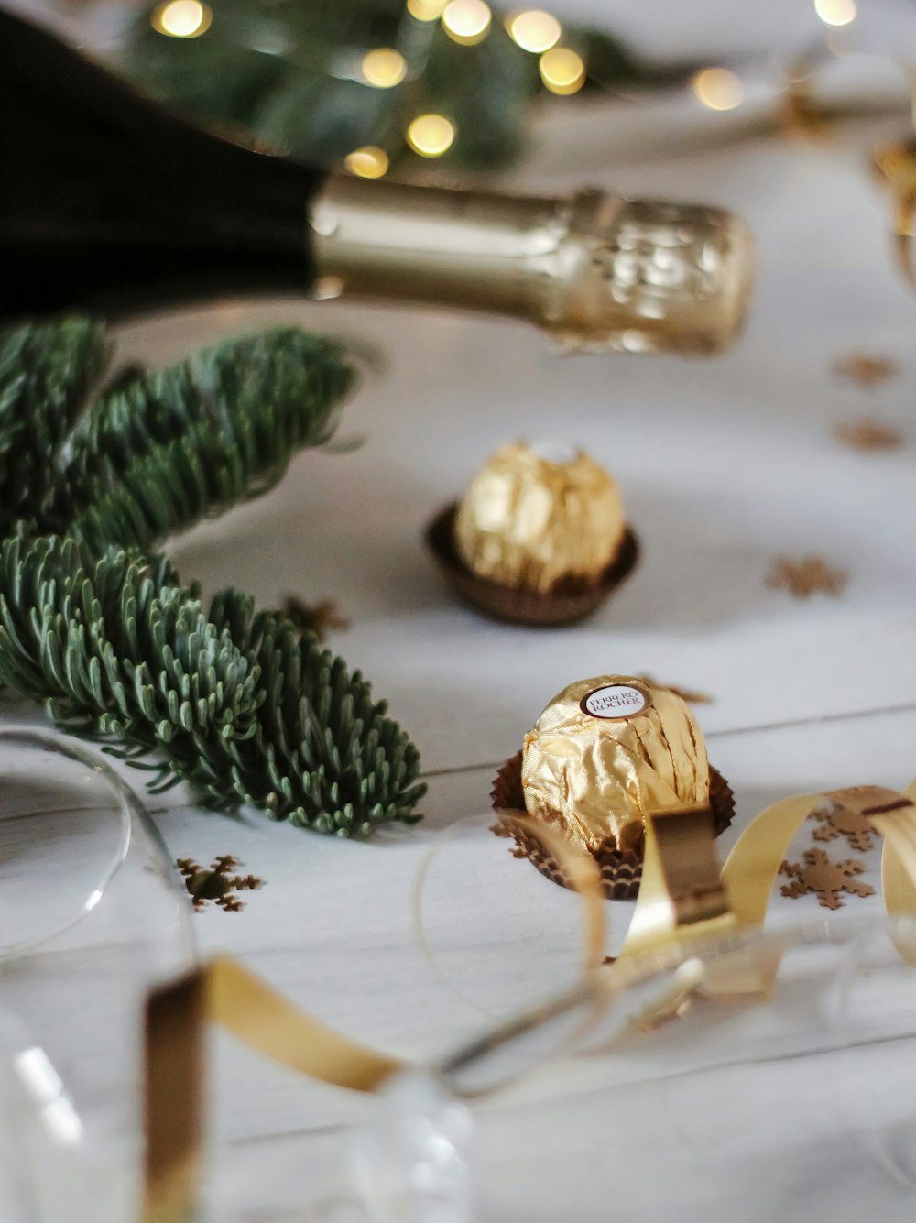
Measure the width of the fir branch at x=197, y=438 from the image. (Unit: mm)
31 mm.
Measure the width of the ferrero rocher chocolate at x=612, y=761 from the image. (Unit: mm)
32 mm.
what's the real distance the fir branch at x=197, y=438 to the ferrero rocher chocolate at x=612, y=761
(Unit: mm)
116 mm.
What's the end-to-end length of the gold snowflake confetti at x=806, y=577? (Unit: mm)
17 mm.
What is the real-world size of the gold foil wrapper on bottle neck at x=544, y=259 at its longest? (Unit: mm)
95 mm.
For the gold foil wrapper on bottle neck at x=544, y=259 and the ferrero rocher chocolate at x=612, y=761, which is farther from the camera?
The gold foil wrapper on bottle neck.
